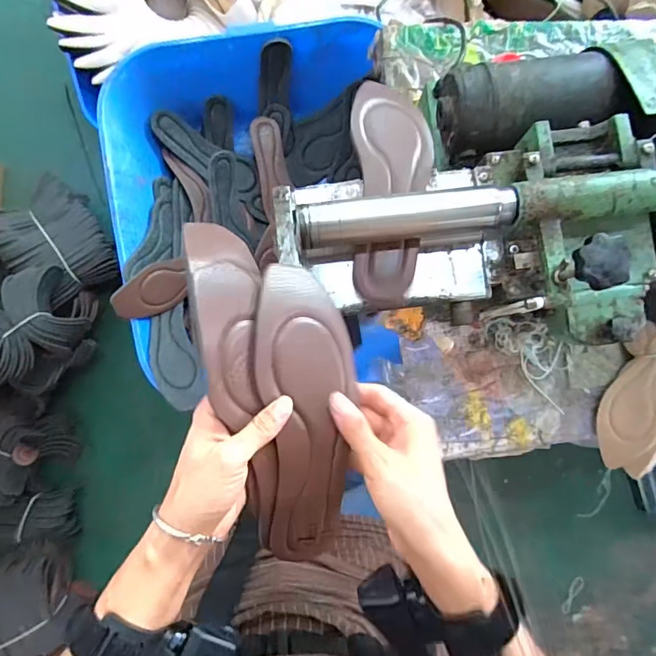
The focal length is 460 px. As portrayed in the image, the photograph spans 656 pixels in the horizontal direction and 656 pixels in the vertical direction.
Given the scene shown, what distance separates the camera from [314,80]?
797mm

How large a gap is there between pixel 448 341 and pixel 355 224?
0.301m

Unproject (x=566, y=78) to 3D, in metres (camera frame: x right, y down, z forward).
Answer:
(0.232, -0.243, 0.449)

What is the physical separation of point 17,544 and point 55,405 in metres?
0.344

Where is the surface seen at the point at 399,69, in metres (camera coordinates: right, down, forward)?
(0.101, -0.363, 0.645)

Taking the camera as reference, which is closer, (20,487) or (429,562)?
(429,562)

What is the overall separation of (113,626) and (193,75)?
769mm

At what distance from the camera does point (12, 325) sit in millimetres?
1018

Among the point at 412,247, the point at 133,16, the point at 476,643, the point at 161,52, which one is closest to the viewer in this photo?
the point at 476,643

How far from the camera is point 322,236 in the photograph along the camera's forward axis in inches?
14.68

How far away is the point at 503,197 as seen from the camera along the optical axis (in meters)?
0.370

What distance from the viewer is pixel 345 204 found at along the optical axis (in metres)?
0.370

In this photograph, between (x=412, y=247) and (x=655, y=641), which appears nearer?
(x=412, y=247)

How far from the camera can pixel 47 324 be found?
3.466 ft

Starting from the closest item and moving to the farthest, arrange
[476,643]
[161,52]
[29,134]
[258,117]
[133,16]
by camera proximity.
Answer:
[476,643]
[161,52]
[258,117]
[133,16]
[29,134]

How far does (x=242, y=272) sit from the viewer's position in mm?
325

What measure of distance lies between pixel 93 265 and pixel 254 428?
3.354ft

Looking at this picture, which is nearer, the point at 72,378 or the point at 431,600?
the point at 431,600

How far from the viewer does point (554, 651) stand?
1192 mm

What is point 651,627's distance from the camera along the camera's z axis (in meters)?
1.229

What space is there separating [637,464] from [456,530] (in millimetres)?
414

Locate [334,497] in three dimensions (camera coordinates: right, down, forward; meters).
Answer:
(0.005, 0.134, 0.364)

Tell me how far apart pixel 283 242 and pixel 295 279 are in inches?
3.12
